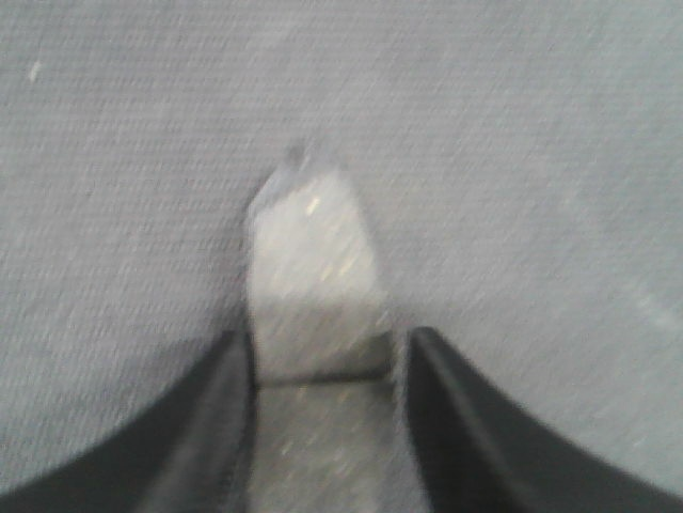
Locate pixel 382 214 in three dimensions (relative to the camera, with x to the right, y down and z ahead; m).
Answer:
(0.016, -0.005, 0.148)

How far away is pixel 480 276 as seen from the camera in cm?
15.2

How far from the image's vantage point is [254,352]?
4.65 inches

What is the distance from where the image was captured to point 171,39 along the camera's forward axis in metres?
0.14

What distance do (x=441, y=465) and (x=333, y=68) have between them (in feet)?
0.34

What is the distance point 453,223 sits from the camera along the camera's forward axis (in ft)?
0.49

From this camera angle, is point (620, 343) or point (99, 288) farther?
point (620, 343)

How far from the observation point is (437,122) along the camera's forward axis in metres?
0.15

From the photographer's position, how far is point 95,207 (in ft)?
0.45

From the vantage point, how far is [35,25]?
0.13 meters

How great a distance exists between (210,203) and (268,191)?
16 mm

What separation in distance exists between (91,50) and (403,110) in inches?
3.31

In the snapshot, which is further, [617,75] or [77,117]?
[617,75]

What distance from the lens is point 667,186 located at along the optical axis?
0.528 feet

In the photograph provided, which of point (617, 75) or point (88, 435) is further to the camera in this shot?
point (617, 75)

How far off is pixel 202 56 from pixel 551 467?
123mm

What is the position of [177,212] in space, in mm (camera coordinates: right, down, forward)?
(-39, -6, 139)

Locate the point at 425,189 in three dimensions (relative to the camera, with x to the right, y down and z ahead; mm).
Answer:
(28, -13, 149)

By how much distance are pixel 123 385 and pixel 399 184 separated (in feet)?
0.30

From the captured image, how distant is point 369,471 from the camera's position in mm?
128

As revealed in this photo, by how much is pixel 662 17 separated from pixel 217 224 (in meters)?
0.15
